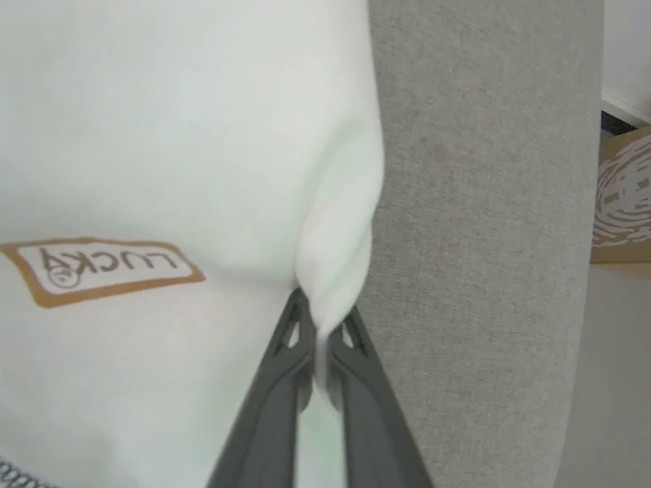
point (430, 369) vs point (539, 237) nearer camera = point (430, 369)
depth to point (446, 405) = 180 millimeters
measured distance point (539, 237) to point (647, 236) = 528 millimeters
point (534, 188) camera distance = 214 millimeters
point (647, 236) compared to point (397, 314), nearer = point (397, 314)
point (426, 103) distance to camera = 189 millimeters
